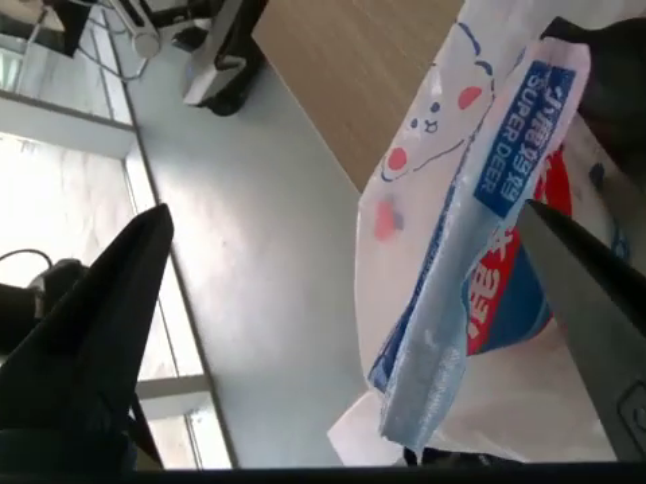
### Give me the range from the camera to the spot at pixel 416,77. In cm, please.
33.4 centimeters

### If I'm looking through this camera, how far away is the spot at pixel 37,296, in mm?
460 millimeters

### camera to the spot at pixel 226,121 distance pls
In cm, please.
196.8 centimeters

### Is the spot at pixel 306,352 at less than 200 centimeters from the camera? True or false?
True

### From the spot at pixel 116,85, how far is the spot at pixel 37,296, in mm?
2830 millimeters

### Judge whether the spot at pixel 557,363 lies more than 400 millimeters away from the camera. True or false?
False

